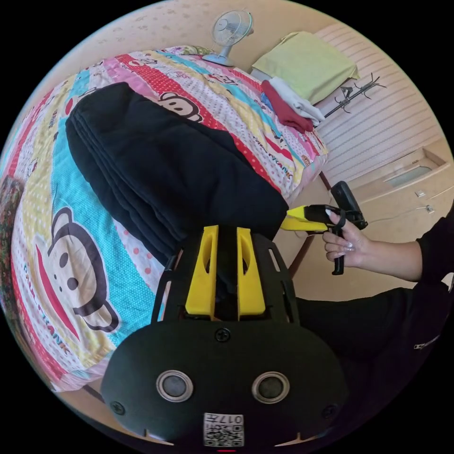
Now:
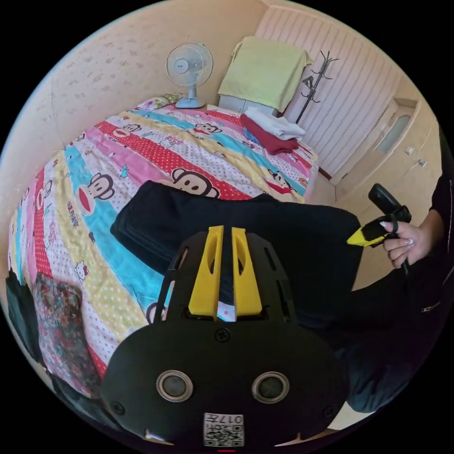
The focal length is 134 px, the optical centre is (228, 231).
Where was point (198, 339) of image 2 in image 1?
on the gripper
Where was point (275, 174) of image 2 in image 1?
[277, 137]
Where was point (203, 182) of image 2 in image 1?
[190, 107]
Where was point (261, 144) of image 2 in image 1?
[274, 111]
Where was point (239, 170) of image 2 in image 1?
[237, 113]
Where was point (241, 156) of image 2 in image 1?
[246, 107]
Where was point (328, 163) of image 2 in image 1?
[334, 174]
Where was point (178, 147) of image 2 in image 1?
[183, 80]
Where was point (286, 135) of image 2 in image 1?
[303, 112]
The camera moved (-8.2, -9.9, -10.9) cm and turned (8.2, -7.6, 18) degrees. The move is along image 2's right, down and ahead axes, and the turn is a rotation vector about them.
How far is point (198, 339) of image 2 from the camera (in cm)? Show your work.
In image 1: it moves with the camera, so can't triangulate
Depth by eye ~ 4.4 cm
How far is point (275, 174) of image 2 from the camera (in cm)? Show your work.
In image 1: (277, 137)
Lens distortion: too large to triangulate
Depth by eye ~ 57.7 cm
